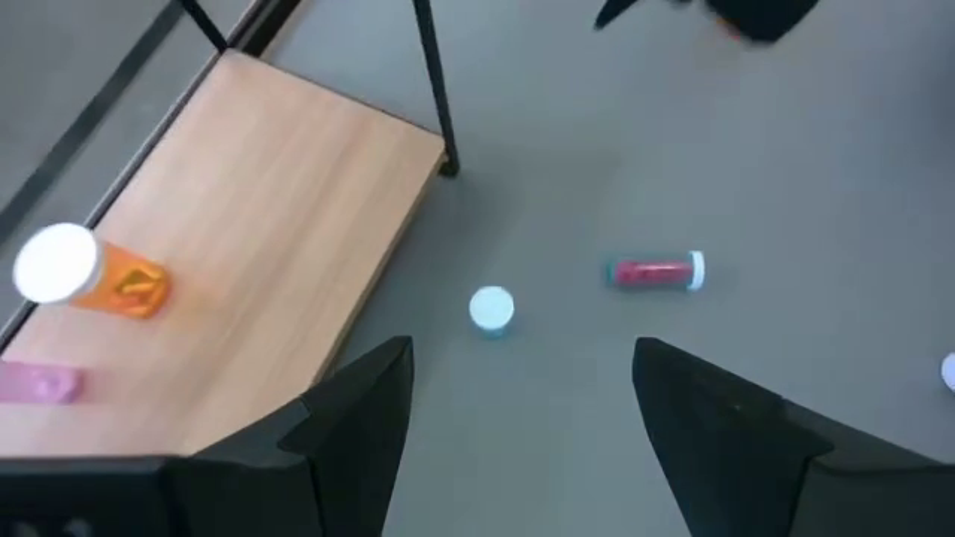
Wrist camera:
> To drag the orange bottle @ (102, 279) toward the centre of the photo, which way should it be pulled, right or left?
right
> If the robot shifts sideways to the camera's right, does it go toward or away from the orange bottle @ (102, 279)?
away from
